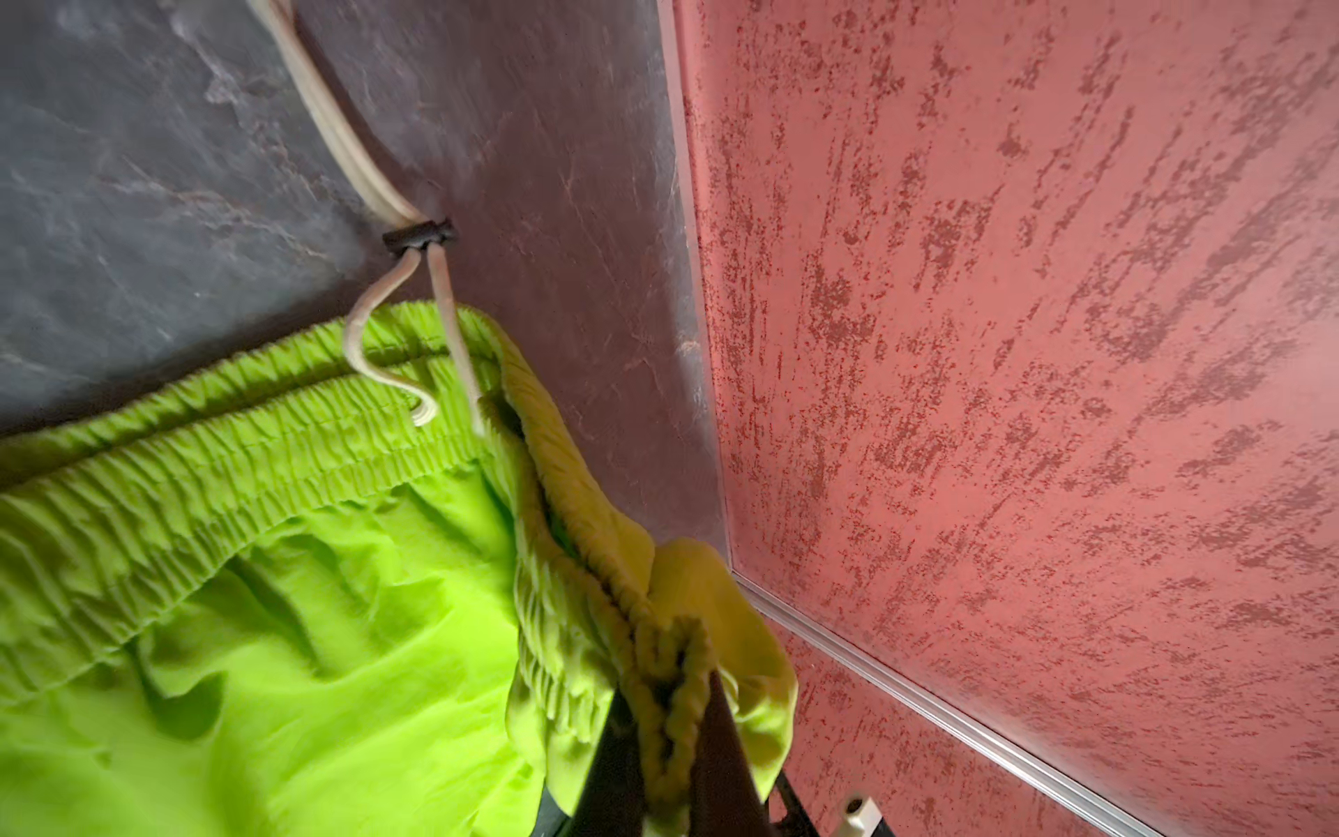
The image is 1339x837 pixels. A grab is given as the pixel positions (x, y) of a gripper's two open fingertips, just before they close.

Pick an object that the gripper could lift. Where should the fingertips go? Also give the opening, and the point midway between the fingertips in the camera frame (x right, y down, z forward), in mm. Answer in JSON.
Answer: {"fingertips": [[334, 213], [471, 284]], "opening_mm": 59, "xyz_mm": [-99, -59, 184]}

